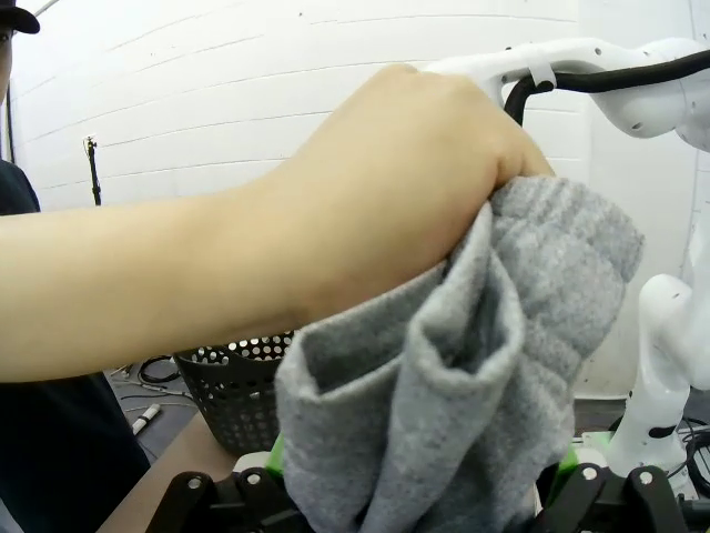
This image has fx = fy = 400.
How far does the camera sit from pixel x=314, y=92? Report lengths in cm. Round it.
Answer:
171cm.
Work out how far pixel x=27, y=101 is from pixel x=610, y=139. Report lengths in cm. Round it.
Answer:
365cm.
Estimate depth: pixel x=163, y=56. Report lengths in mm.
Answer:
1776mm.
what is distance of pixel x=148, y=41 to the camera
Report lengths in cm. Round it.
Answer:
176cm.
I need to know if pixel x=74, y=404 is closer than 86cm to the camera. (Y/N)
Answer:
Y.
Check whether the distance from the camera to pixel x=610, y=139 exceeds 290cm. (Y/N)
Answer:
N.
